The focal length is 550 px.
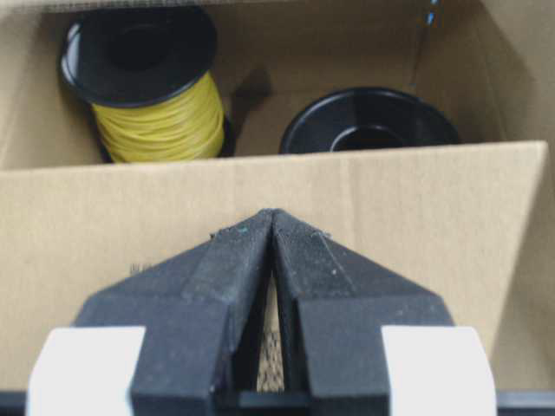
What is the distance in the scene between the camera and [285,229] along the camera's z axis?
0.135 metres

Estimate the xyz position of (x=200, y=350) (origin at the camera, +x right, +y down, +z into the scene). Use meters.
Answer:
(-0.008, 0.018, 0.067)

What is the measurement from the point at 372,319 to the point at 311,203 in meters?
0.078

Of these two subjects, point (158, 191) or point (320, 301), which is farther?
point (158, 191)

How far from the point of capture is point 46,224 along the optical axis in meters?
0.155

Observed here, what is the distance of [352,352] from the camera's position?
67 millimetres

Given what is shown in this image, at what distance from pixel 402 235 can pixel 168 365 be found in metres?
0.095

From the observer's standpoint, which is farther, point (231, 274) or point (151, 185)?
point (151, 185)

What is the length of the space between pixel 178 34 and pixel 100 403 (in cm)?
24.4

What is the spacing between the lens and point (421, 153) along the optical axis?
0.484 feet

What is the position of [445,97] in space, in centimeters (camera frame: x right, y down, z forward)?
(9.9, -5.9, 30.6)

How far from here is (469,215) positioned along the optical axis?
0.146 metres

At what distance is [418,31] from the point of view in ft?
1.087

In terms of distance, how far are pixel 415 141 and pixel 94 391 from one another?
21.2cm

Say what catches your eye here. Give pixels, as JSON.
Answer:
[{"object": "yellow wire spool", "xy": [153, 95]}]

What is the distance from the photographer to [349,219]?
148 millimetres

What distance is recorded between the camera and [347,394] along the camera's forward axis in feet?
0.203

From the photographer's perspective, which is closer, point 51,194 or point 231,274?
point 231,274
